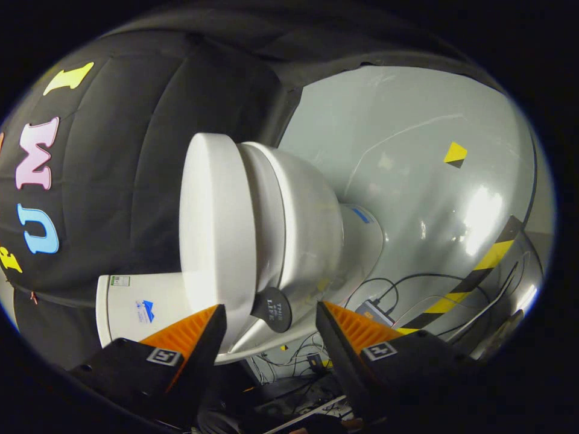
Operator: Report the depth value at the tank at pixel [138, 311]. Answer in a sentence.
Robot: The camera is 13 inches from the tank at pixel [138, 311].
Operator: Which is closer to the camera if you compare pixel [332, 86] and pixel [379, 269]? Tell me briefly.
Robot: pixel [379, 269]
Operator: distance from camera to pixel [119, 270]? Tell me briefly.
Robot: About 28 inches from the camera.
